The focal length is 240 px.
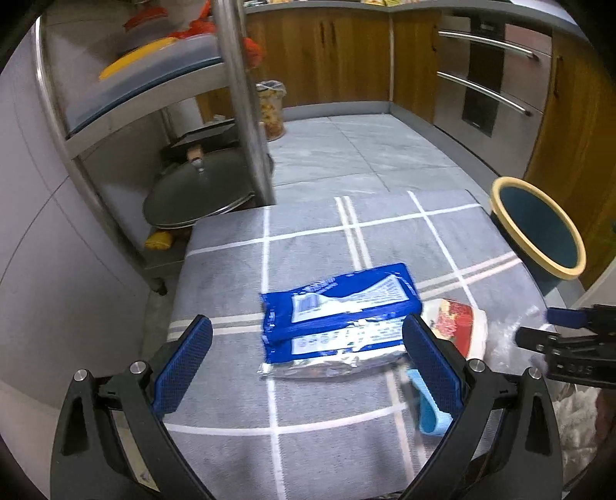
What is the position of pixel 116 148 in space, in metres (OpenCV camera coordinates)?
(-0.510, -0.282, 0.440)

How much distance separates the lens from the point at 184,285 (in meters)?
0.291

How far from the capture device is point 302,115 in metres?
1.310

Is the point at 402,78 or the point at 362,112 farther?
the point at 362,112

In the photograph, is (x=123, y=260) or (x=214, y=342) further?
(x=123, y=260)

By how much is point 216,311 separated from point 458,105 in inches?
44.94

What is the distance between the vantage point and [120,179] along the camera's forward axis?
1.549ft

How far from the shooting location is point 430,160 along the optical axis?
90.8 centimetres

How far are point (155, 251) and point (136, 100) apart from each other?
355 millimetres

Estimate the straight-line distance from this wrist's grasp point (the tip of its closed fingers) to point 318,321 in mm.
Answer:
94

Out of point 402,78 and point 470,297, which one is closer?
point 470,297

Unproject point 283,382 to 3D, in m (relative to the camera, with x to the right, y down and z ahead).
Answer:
(-0.020, 0.127, 0.206)

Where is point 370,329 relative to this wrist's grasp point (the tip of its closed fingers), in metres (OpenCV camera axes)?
(0.060, 0.036, 0.073)

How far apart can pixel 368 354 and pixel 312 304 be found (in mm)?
77

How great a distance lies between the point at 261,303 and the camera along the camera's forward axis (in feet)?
0.878

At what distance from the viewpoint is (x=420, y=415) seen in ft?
0.534

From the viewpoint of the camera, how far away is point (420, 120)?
105.5 centimetres

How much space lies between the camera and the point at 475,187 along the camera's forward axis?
2.501 feet

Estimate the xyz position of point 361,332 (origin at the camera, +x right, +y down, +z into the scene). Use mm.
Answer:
(52, 73, 203)

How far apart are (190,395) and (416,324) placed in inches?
9.06

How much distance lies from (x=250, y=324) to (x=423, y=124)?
51.88 inches

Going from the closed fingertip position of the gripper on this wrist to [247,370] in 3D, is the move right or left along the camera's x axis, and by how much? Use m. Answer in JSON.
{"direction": "left", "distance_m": 0.058}

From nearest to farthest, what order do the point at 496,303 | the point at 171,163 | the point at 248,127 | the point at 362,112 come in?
the point at 496,303, the point at 248,127, the point at 171,163, the point at 362,112

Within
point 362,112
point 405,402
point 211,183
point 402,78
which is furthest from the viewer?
point 362,112

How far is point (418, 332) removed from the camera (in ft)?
0.296

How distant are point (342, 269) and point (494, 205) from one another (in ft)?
0.979

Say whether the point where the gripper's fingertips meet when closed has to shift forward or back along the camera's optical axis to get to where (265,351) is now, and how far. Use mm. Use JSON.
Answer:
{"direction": "forward", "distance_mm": 83}
